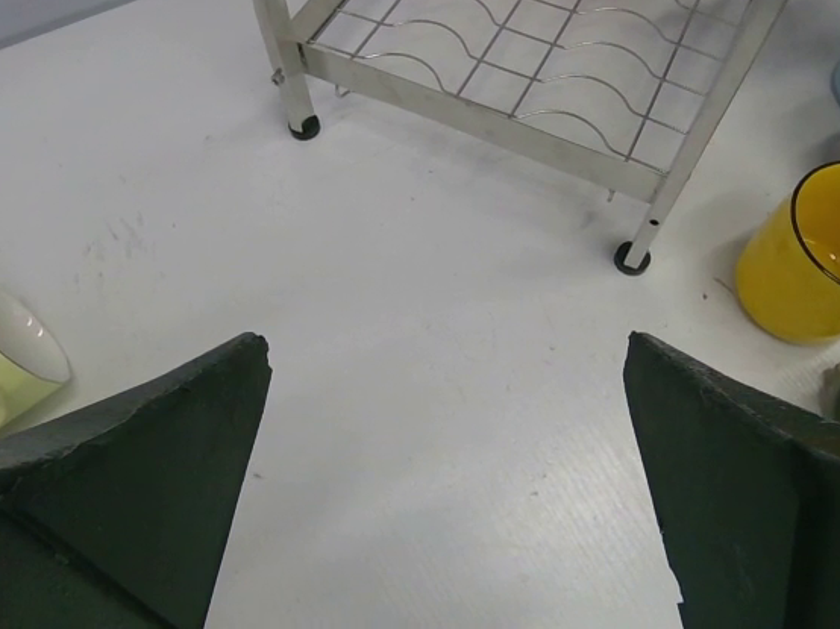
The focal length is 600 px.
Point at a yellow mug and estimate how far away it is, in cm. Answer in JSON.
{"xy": [839, 258], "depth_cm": 39.1}
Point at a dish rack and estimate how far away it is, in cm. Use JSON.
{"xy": [593, 59], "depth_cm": 48.4}
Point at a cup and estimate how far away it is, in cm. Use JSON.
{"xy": [34, 370], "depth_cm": 35.1}
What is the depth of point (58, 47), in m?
0.496
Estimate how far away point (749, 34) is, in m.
0.234
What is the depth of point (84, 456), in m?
0.075
